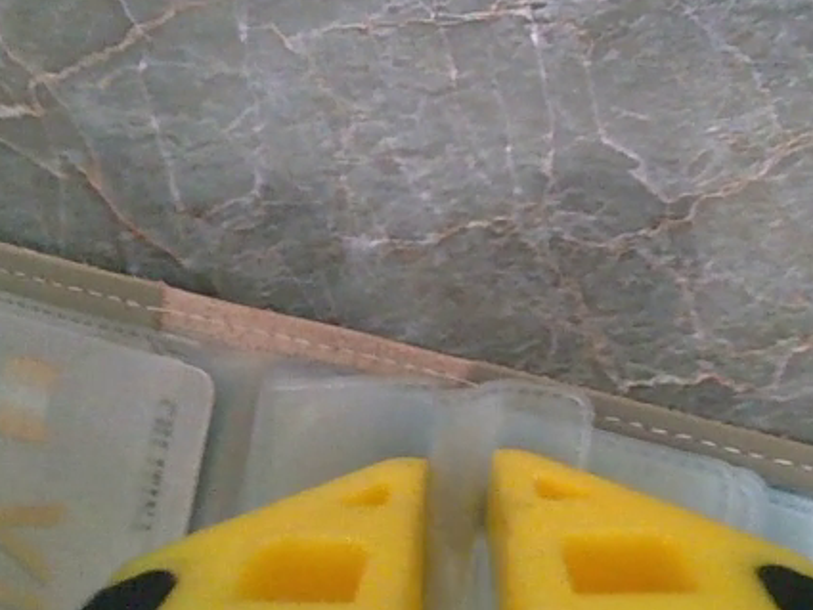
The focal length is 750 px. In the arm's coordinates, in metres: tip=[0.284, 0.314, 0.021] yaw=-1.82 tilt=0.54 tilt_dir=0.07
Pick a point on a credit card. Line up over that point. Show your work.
Credit card: pixel (21, 440)
Going straight down, the gripper lands at: (467, 482)
Offset right in the picture ≈ -0.067 m
Offset up in the picture ≈ 0.001 m
Picture right, in the arm's axes = (cos(yaw), sin(yaw)) = (cos(-1.82), sin(-1.82)) = (-0.247, -0.969)
Picture up, in the arm's axes = (-sin(yaw), cos(yaw)) = (0.969, -0.247)
Move = offset right × picture right + offset up × picture up = -0.067 × (-0.247, -0.969) + 0.001 × (0.969, -0.247) = (0.018, 0.065) m
Target = tip + move = (0.284, 0.314) + (0.018, 0.065) = (0.302, 0.379) m
Distance to move = √(0.018² + 0.065²) = 0.067 m
Lined up to begin with (within 0.02 m)? 0.067 ≥ 0.02, so no
